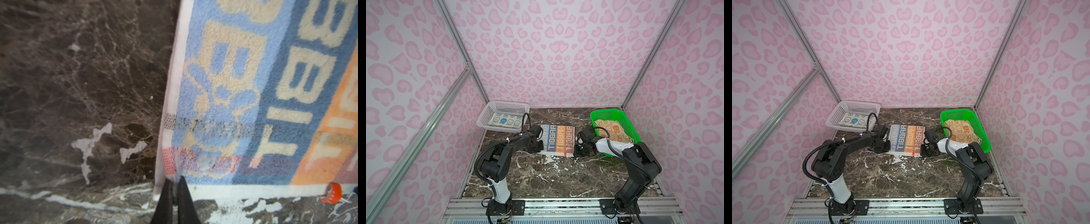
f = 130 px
How far do you have to raise or lower the gripper, in its own frame, to point straight at the towel near (x=241, y=97)? A rough figure will do. Answer in a sentence.
From the hand camera's perspective, the towel near (x=241, y=97) is offset from the gripper centerline by 58 millimetres up.
Is the towel near (x=241, y=97) leftward or rightward of the gripper? Answer in a sentence.
With the gripper as reference, the towel near (x=241, y=97) sits to the right.
Estimate depth: the towel near (x=241, y=97). A rough figure will do. Answer in a sentence.
Judging by eye, the towel near (x=241, y=97) is 85 millimetres from the camera.
